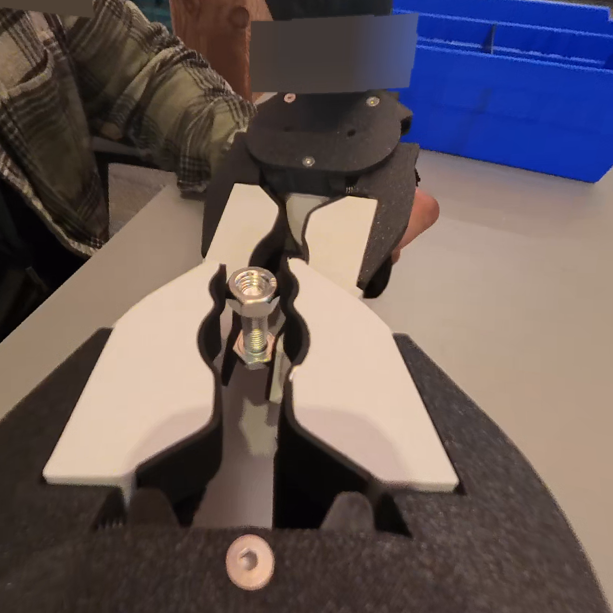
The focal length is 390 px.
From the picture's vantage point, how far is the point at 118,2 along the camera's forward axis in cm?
32.9

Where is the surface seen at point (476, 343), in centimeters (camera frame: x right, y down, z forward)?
(11.4, 2.4, 29.4)

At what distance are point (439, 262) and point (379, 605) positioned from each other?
0.318 metres

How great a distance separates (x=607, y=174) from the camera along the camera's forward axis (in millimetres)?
455

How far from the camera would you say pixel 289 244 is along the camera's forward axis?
0.728 ft

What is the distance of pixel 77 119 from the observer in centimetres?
32.7

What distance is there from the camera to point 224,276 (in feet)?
0.398

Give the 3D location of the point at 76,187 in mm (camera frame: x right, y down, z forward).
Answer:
(-227, -118, 346)

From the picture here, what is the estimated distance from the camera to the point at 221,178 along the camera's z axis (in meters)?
0.185

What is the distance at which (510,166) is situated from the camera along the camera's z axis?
0.447 m

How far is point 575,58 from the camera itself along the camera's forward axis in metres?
0.517

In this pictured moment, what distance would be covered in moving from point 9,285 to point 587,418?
1.442ft

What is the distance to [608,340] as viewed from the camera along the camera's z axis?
30.9 centimetres

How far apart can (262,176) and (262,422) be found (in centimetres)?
14.2

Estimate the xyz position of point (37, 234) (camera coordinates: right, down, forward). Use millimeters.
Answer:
(-240, -65, 309)
